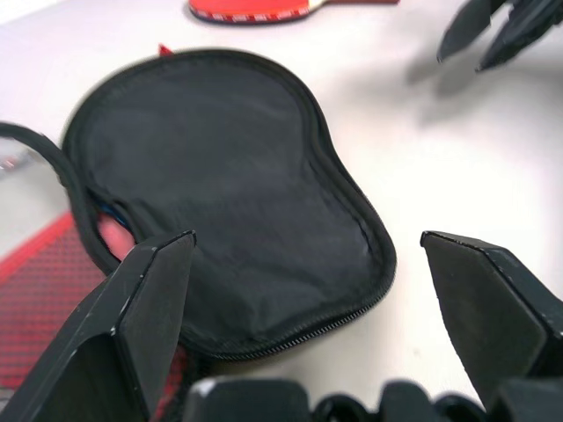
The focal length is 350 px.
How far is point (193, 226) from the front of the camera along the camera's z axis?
0.600 feet

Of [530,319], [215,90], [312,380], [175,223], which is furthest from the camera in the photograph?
[215,90]

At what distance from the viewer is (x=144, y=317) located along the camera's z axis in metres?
0.066

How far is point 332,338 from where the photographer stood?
144mm

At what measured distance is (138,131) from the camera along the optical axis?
233 millimetres

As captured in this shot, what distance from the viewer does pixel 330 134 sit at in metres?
0.234

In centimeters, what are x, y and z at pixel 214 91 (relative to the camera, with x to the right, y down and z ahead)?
(-5.0, -9.1, 25.9)

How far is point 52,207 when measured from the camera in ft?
0.663

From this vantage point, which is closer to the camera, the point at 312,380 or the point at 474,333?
the point at 474,333

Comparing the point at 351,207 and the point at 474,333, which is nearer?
the point at 474,333

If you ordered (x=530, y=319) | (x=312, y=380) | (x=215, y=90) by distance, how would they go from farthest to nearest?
(x=215, y=90) > (x=312, y=380) > (x=530, y=319)

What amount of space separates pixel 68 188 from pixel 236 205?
0.307 ft

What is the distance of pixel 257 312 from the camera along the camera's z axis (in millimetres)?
151

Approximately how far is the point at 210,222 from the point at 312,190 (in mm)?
60

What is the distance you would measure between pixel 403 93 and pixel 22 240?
271 millimetres

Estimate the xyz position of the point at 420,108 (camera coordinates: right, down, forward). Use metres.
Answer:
(0.101, -0.076, 0.251)

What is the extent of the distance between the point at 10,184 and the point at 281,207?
180 millimetres

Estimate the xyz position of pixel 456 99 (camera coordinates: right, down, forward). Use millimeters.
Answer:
(130, -84, 253)

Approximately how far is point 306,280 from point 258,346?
0.125ft

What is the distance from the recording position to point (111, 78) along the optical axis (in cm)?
26.2

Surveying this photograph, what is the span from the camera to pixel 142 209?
0.190 m

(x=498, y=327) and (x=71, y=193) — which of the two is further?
(x=71, y=193)

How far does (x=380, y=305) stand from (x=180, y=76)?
0.730ft
